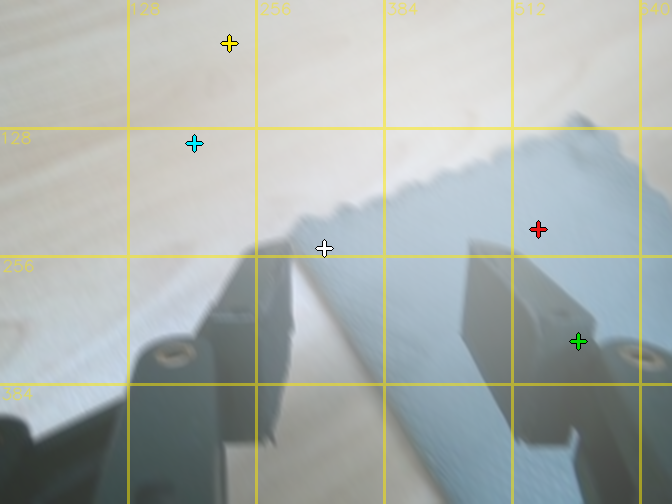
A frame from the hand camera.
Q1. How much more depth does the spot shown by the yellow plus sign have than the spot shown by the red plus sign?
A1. 2.8 cm

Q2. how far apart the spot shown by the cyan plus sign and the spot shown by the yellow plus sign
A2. 5.3 cm

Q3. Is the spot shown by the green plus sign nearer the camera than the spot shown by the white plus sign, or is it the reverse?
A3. the spot shown by the green plus sign

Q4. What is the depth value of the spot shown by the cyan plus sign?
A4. 16.0 cm

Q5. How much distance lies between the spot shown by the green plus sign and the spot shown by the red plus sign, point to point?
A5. 9.5 cm

